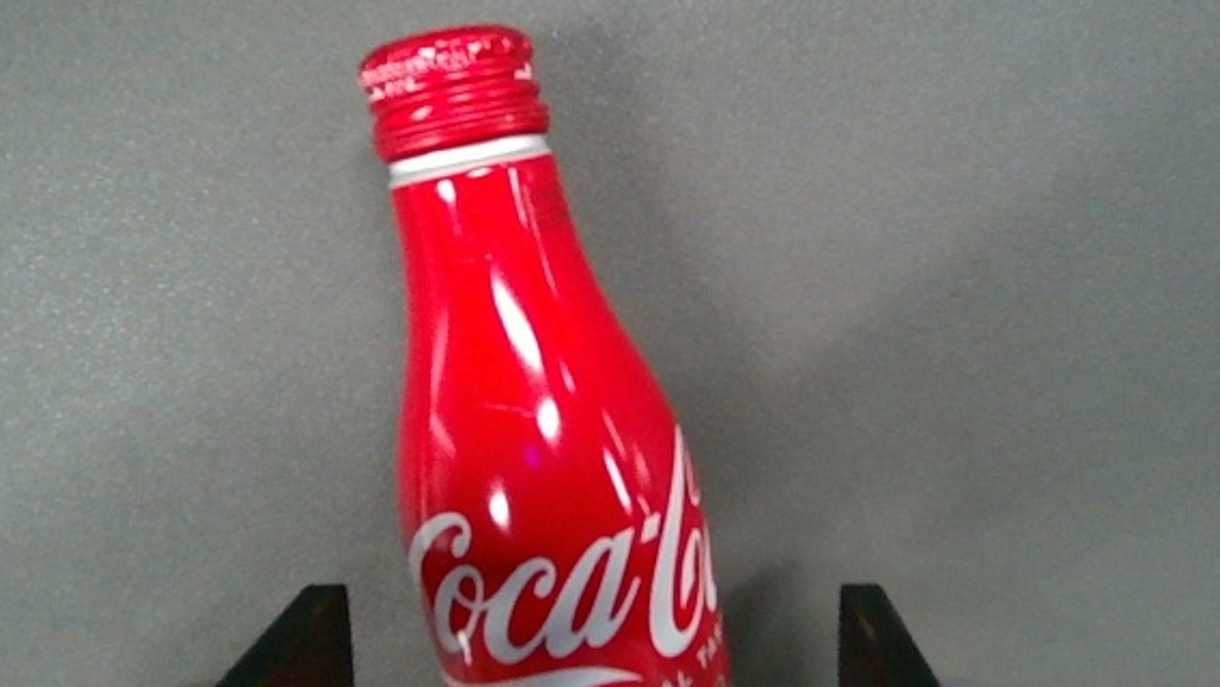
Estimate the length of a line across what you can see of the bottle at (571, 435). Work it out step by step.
Real size ≈ 4.5 cm
Endpoints: (398, 470), (674, 415)
Apparent size = sqrt((674 - 398)^2 + (470 - 415)^2) = 281 px
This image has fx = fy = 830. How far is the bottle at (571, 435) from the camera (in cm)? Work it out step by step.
Distance = focal length * real size / apparent size = 830 * 4.5 / 281 = 13.3 cm
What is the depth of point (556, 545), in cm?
12.1
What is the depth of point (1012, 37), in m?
0.17
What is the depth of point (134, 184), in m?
0.16
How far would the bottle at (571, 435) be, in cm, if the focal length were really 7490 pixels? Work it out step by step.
Distance = focal length * real size / apparent size = 7490 * 4.5 / 281 = 119.9 cm
